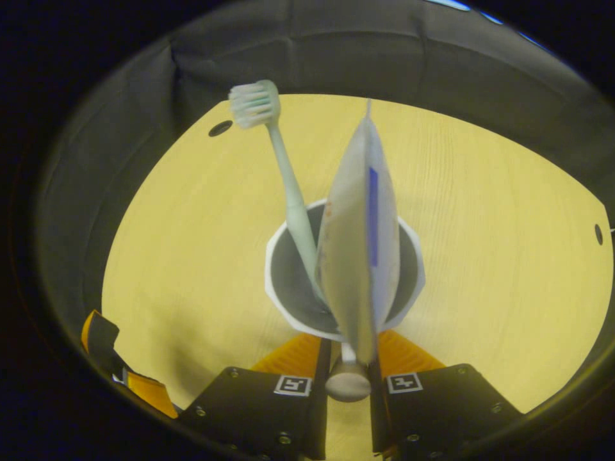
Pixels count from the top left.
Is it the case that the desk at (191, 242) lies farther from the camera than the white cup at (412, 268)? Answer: yep
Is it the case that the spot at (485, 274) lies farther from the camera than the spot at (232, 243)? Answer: nope
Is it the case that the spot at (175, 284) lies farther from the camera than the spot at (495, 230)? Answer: yep
